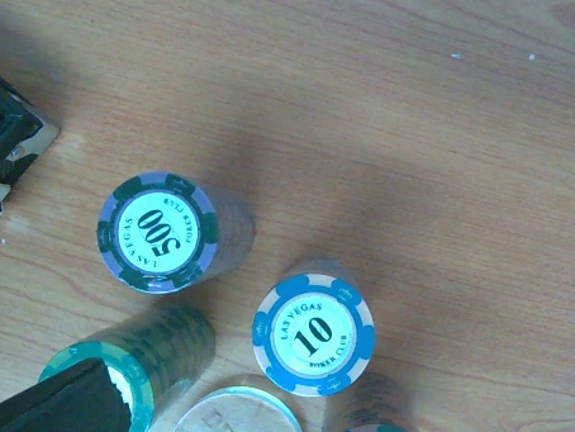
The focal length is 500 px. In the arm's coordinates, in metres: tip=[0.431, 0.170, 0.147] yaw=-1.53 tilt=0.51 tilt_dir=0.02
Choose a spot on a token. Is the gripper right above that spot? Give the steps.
Token: at (312, 330)
Where the gripper would land: (352, 325)
Gap right in the image ≈ -0.013 m
Gap up in the image ≈ -0.001 m
Image right, in the arm's axes = (cos(yaw), sin(yaw)) = (cos(-1.53), sin(-1.53)) = (0.041, -0.999)
Image up, in the arm's axes = (-sin(yaw), cos(yaw)) = (0.999, 0.041)
Move = gap right × image right + gap up × image up = -0.013 × (0.041, -0.999) + (-0.001) × (0.999, 0.041) = (-0.002, 0.013) m
Goal = tip + move = (0.431, 0.170) + (-0.002, 0.013) = (0.429, 0.183) m
Distance to move = √((-0.002)² + 0.013²) = 0.013 m
Lined up (within 0.02 m)? 0.013 < 0.02, so yes
